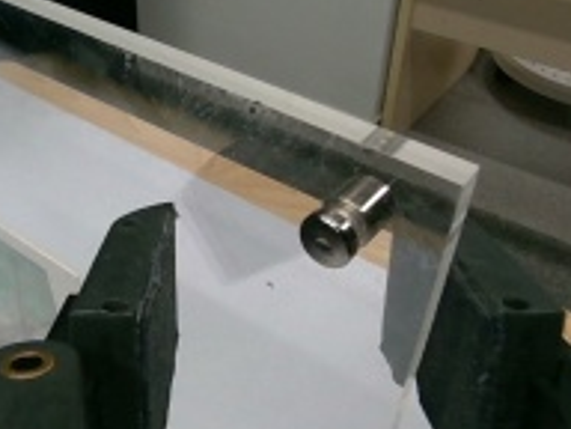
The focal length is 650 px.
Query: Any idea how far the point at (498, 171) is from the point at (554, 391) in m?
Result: ~1.57m
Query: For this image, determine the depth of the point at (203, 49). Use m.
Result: ~1.70m
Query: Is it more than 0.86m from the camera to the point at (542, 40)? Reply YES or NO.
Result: YES
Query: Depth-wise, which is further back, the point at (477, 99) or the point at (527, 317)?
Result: the point at (477, 99)
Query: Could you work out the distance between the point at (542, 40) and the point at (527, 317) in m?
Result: ~1.34m
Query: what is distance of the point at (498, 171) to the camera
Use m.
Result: ~1.57m
